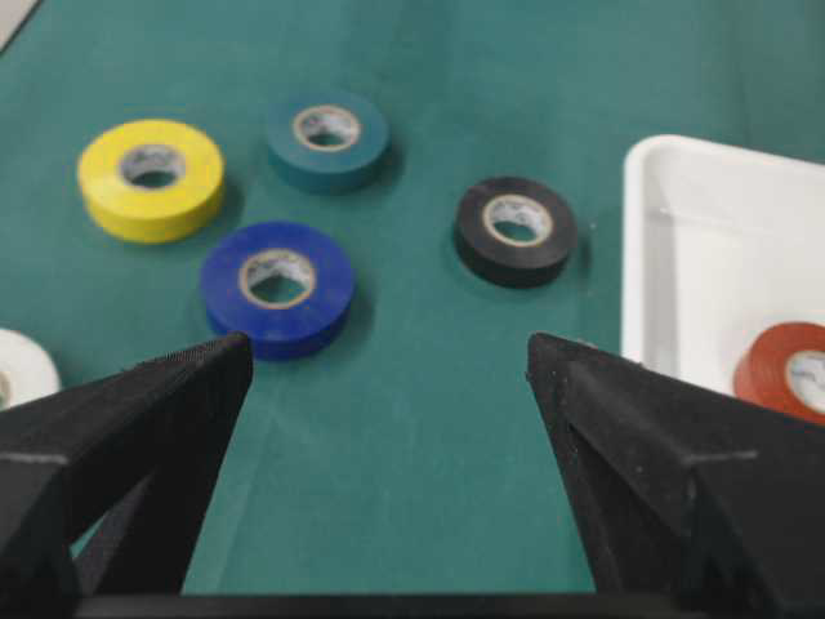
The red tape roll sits 40.1 centimeters from the camera.
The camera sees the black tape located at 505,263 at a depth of 43.0 centimeters.
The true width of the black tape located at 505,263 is 6.5 centimeters.
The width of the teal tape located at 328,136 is 6.7 centimeters.
